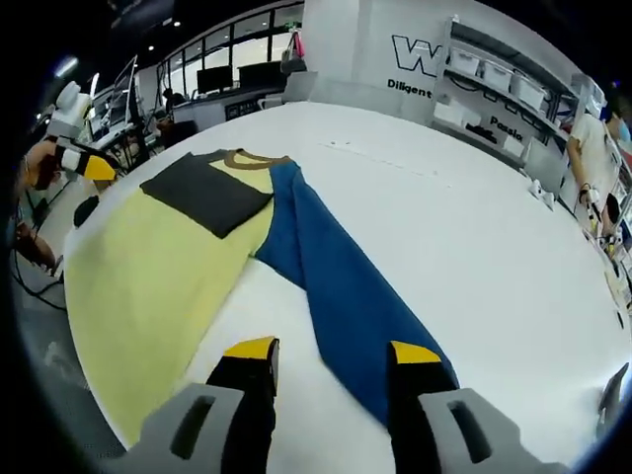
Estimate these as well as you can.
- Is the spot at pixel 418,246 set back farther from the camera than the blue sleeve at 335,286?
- Yes.
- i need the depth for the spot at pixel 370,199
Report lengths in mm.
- 276 mm, roughly.
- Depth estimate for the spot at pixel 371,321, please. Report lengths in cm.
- It's about 15.4 cm away.
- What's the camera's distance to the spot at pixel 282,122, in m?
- Maybe 0.553 m.
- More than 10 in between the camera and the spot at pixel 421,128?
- Yes.
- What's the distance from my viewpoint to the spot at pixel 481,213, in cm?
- Roughly 29.0 cm.
